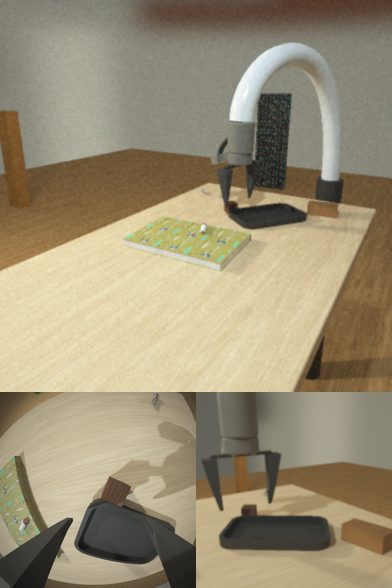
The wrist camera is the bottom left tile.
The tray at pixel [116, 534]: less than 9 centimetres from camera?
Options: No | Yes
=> No
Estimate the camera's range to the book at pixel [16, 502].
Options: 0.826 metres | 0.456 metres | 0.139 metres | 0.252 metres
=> 0.139 metres
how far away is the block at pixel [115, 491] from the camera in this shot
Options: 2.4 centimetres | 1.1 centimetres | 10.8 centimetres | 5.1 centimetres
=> 10.8 centimetres
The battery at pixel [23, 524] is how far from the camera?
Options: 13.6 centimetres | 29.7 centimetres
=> 13.6 centimetres
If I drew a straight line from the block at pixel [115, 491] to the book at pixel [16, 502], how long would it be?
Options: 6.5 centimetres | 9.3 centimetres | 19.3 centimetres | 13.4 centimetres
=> 19.3 centimetres
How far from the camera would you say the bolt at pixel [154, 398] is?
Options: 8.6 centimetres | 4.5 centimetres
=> 8.6 centimetres
